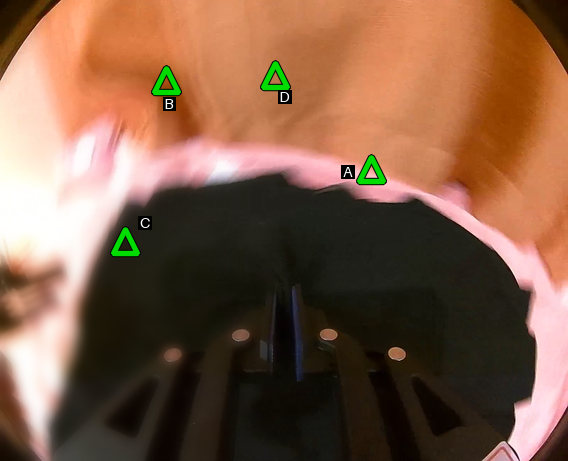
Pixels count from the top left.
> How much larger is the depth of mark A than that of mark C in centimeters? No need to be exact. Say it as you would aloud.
five centimetres
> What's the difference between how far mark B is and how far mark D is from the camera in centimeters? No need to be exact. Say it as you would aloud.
four centimetres
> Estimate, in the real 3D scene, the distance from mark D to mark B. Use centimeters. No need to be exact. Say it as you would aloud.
seventeen centimetres
